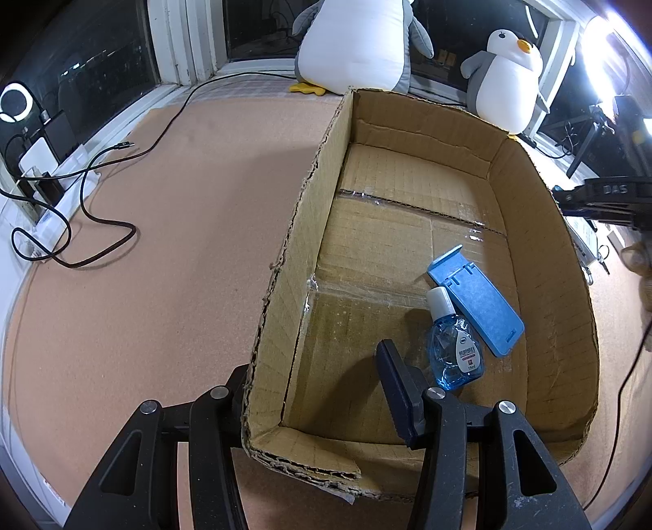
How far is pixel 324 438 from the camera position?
106mm

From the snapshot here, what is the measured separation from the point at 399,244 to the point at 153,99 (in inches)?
20.33

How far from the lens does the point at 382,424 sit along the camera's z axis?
11.0cm

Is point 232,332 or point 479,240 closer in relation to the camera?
point 232,332

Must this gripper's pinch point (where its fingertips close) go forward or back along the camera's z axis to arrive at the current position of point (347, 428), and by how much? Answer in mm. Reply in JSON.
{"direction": "back", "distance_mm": 21}

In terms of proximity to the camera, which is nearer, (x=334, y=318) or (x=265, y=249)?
(x=334, y=318)

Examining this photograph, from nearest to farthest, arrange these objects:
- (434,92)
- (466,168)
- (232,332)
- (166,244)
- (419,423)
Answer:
(419,423)
(232,332)
(166,244)
(466,168)
(434,92)

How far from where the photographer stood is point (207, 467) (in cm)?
4.4

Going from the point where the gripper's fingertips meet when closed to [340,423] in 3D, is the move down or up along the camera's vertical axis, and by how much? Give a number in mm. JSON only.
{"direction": "down", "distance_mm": 39}

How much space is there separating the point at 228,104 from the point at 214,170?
7.08 inches

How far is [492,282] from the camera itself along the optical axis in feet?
0.512

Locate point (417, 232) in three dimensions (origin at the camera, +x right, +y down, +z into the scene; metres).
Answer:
(0.065, -0.032, 0.172)

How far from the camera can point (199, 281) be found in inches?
5.81

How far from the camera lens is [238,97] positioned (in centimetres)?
29.9

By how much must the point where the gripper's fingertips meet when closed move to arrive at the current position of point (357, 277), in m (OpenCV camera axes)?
(0.018, -0.034, 0.020)

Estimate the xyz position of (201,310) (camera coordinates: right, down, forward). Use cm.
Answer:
(-7.7, 2.0, 13.8)

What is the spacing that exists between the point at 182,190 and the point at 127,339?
136 millimetres

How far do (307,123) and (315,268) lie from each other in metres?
0.197

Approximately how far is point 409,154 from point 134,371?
29.1 cm

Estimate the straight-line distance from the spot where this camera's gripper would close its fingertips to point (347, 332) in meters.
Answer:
0.012

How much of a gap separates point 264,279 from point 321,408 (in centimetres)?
8.3

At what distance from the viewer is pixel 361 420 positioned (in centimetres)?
11.2

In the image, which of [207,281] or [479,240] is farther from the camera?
[479,240]

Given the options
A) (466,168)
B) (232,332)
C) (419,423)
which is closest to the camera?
(419,423)

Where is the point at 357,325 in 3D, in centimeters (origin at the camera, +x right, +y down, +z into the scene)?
(1.6, 2.7, 13.6)

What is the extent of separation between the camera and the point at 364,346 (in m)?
0.130

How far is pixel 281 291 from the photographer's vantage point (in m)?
0.087
